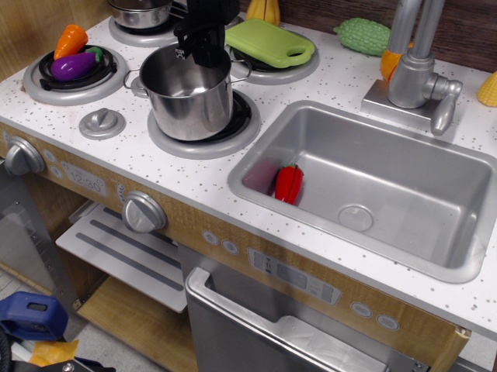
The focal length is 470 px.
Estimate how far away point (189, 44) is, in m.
0.478
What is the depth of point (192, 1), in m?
0.471
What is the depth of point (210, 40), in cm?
49.2
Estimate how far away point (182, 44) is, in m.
0.471
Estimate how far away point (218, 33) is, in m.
0.512
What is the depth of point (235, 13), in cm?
47.9
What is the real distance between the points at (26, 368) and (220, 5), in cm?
35.3
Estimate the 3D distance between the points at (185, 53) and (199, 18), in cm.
3.9
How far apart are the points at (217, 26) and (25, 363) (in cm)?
37.4
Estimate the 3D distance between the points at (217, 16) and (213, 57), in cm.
5.2
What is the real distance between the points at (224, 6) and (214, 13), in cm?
1.6
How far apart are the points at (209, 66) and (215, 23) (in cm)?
5.8
